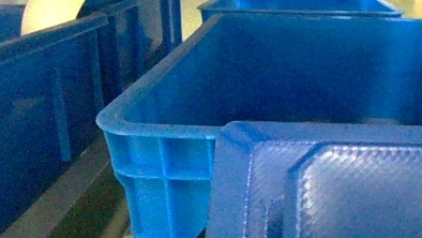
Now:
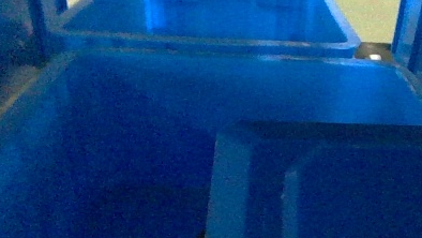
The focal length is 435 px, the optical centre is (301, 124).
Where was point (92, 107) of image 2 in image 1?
[227, 53]
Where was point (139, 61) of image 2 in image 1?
[258, 22]
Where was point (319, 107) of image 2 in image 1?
[378, 54]
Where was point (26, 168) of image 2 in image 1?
[206, 62]
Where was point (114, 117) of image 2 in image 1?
[239, 62]
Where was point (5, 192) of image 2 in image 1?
[202, 66]
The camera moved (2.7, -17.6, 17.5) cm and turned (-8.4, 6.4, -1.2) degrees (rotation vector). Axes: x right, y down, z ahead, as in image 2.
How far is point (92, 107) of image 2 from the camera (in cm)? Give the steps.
Match in image 1: (227, 53)
Lens distortion: small
Corrected for the turn = (227, 53) rotated by (8.4, -6.4, 1.2) degrees = (174, -20)
Shift in y = -20 − 107 = -127 px
Pixels from centre = -20 − 124 = -144 px
Depth = (focal length × move down − pixels from centre × move ahead) / shift = (435 × (-17.6) − (-144) × 17.5) / (-127) = (-7656 − (-2520)) / (-127) = -5136 / (-127) = 40.4 cm
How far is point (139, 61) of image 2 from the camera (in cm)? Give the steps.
Match in image 1: (258, 22)
Lens distortion: small
Corrected for the turn = (258, 22) rotated by (8.4, -6.4, 1.2) degrees = (208, -52)
Shift in y = -52 − 61 = -113 px
Pixels from centre = -52 − 124 = -176 px
Depth = (focal length × move down − pixels from centre × move ahead) / shift = (435 × (-17.6) − (-176) × 17.5) / (-113) = (-7656 − (-3080)) / (-113) = -4576 / (-113) = 40.5 cm
